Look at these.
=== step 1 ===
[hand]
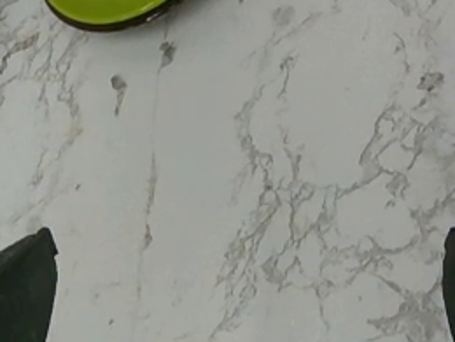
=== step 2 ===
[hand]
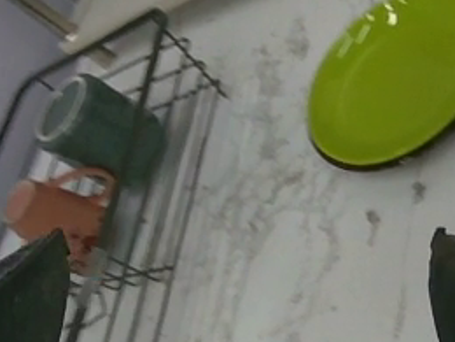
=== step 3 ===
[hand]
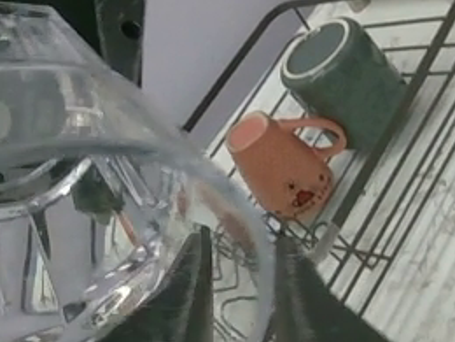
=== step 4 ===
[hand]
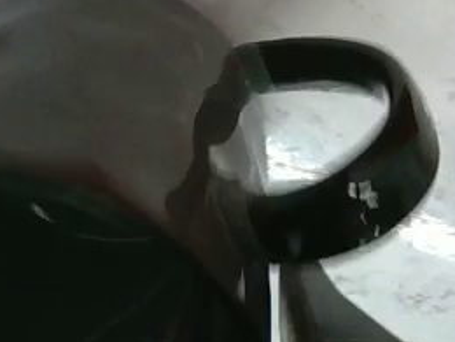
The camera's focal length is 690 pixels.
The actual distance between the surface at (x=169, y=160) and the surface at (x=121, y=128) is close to 9 mm.
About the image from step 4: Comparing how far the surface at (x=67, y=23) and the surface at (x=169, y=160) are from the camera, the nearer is the surface at (x=169, y=160).
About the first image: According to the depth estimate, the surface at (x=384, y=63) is 345 mm from the camera.
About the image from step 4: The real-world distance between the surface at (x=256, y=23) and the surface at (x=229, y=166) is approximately 61 mm.
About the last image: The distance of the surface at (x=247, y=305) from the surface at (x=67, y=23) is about 75 mm.
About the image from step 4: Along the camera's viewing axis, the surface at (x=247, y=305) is 110 mm out.
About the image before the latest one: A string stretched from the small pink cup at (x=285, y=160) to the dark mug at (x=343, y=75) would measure 85 mm.
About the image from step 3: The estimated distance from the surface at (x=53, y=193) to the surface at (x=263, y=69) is 762 mm.
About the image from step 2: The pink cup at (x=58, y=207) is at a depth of 618 mm.
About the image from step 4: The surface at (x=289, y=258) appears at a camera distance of 122 mm.
